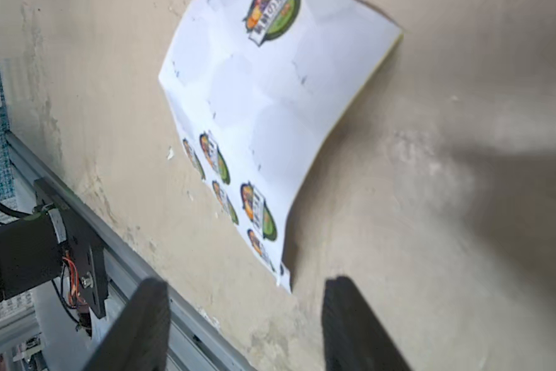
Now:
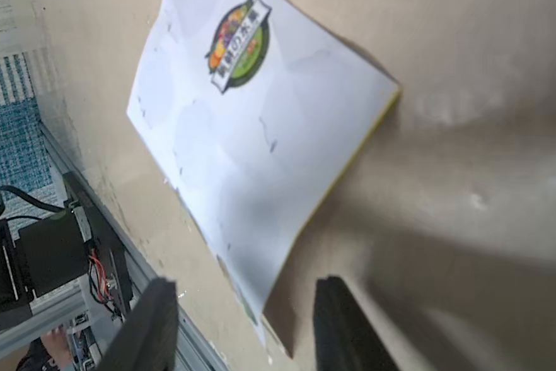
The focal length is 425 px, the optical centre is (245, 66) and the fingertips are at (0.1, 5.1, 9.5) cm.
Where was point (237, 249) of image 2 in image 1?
[267, 167]
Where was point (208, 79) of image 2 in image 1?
[246, 37]
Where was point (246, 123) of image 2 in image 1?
[280, 66]
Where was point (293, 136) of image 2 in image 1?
[320, 71]
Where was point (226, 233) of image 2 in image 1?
[258, 156]
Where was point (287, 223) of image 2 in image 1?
[315, 136]
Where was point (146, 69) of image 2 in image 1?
[183, 36]
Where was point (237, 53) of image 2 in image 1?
[273, 15]
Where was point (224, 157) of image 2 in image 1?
[260, 94]
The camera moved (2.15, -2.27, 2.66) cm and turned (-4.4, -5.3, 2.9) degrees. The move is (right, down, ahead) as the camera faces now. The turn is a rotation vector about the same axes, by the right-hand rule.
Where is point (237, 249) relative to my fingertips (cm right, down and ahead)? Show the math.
In image 1: (267, 167)
Lens distortion: small
With the camera's turn undone = (267, 167) rotated by (4.4, 5.3, -2.9) degrees = (310, 132)
Disparity in y = 132 - 249 = -117 px
Pixels from centre = 132 - 66 = 66 px
Depth = (focal length × move down - pixels from centre × move ahead) / disparity = (425 × (-2.27) - 66 × 2.66) / (-117) = (-964.75 - 175.56) / (-117) = -1140.31 / (-117) = 9.7 cm
Right of the camera ≈ -0.2 cm
Down from the camera ≈ 3.9 cm
From the fingertips = (right, down, depth) - fingertips = (-0.2, 3.9, 9.7) - (0.1, 5.1, 9.5) = (-0.3, -1.2, 0.2) cm
Between the fingers? maybe
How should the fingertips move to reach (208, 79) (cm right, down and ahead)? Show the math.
In image 1: (246, 37)
Lens distortion: small
With the camera's turn undone = (246, 37) rotated by (4.4, 5.3, -2.9) degrees = (283, 3)
Disparity in y = 3 - 79 = -76 px
Pixels from centre = 3 - 66 = -63 px
Depth = (focal length × move down - pixels from centre × move ahead) / disparity = (425 × (-2.27) - (-63) × 2.66) / (-76) = (-964.75 - (-167.58)) / (-76) = -797.17 / (-76) = 10.5 cm
Right of the camera = (x - centre x) × depth / focal length = (208 - 245) × 10.5 / 425 = -0.9 cm
Down from the camera = (y - centre y) × depth / focal length = (79 - 66) × 10.5 / 425 = 0.3 cm
From the fingertips = (right, down, depth) - fingertips = (-0.9, 0.3, 10.5) - (0.1, 5.1, 9.5) = (-1.0, -4.8, 1.0) cm
Between the fingers? no
